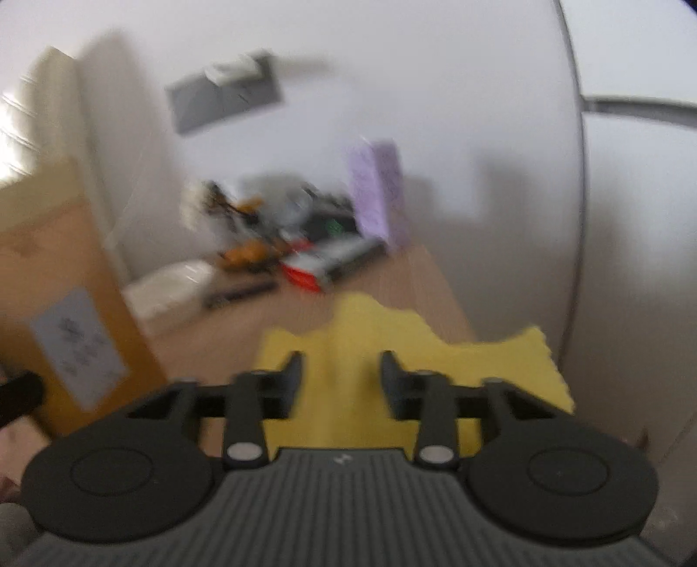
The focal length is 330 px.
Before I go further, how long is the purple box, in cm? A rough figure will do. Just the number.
10
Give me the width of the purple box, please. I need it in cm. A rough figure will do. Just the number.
5
